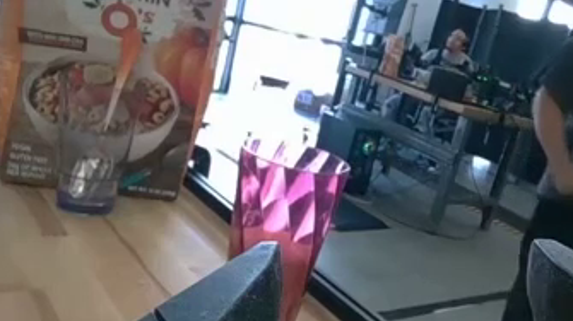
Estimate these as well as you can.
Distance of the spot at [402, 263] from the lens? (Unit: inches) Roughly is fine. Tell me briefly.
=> The distance between the lens and the spot at [402, 263] is 120 in.
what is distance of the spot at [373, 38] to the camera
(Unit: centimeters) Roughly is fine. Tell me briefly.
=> The spot at [373, 38] is at a depth of 431 cm.
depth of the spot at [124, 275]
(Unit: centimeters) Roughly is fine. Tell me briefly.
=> Along the camera's viewing axis, the spot at [124, 275] is 52 cm out.
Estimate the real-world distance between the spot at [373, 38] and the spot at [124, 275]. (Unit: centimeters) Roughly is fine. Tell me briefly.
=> The distance from the spot at [373, 38] to the spot at [124, 275] is 402 cm.
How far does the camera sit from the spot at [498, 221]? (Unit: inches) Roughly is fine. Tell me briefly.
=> In camera coordinates, the spot at [498, 221] has a depth of 164 in.
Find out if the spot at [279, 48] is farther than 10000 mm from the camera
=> no
